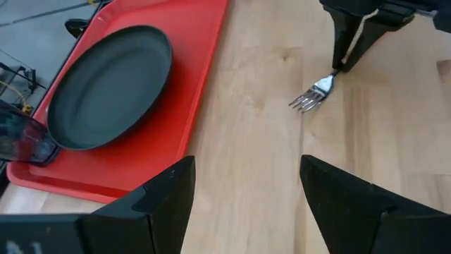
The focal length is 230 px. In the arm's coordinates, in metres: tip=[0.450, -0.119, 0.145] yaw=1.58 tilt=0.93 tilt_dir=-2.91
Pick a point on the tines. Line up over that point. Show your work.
Tines: at (310, 99)
Spot straight below the gripper: (280, 220)
Gap right in the picture ≈ 0.054 m
Gap up in the picture ≈ 0.137 m
Picture right, in the arm's axes = (cos(yaw), sin(yaw)) = (cos(1.58), sin(1.58)) = (-0.009, 1.000)
Picture up, in the arm's axes = (-sin(yaw), cos(yaw)) = (-1.000, -0.009)
Move = gap right · picture right + gap up · picture up = 0.054 · (-0.009, 1.000) + 0.137 · (-1.000, -0.009) = (-0.137, 0.053) m
Target = tip + move = (0.450, -0.119) + (-0.137, 0.053) = (0.313, -0.066) m
Length of the move = √((-0.137)² + 0.053²) = 0.147 m
Lined up already (within 0.02 m)? 0.147 ≥ 0.02, so no
